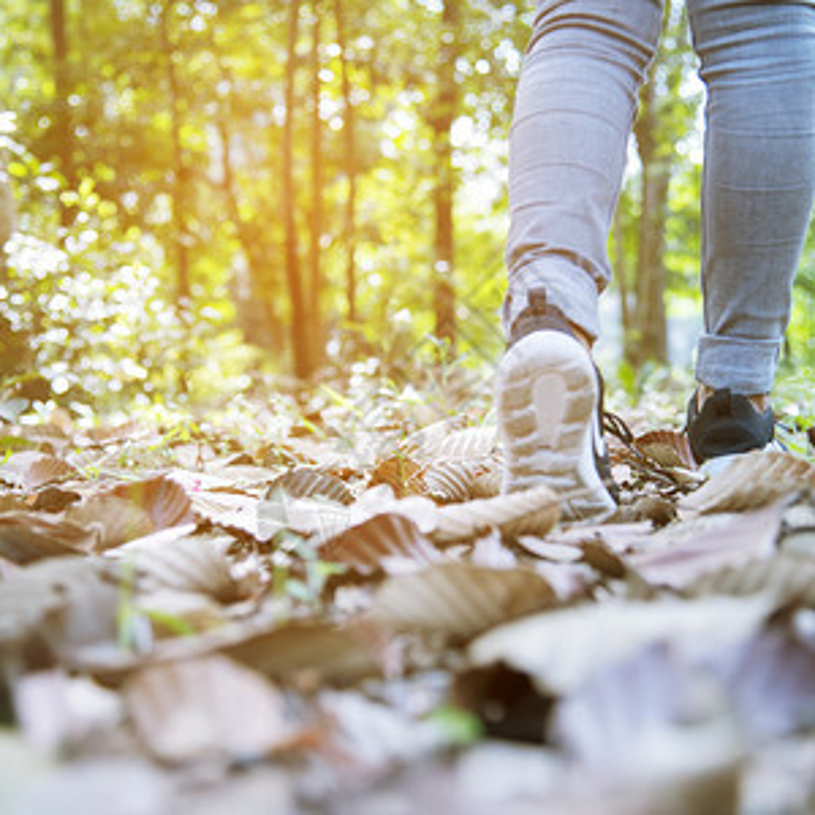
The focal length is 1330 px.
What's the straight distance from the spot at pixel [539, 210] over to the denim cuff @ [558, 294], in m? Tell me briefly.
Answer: Looks like 0.10 m.
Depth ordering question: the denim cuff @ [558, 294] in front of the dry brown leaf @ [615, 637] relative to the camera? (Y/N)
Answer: N
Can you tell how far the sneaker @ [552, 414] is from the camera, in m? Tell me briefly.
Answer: The sneaker @ [552, 414] sits about 1.33 m away.
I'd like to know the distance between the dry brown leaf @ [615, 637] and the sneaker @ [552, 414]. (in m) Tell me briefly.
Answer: roughly 0.47 m
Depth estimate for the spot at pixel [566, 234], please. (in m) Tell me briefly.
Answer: It's 1.41 m away.
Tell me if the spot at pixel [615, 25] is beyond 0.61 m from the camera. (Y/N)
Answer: Y
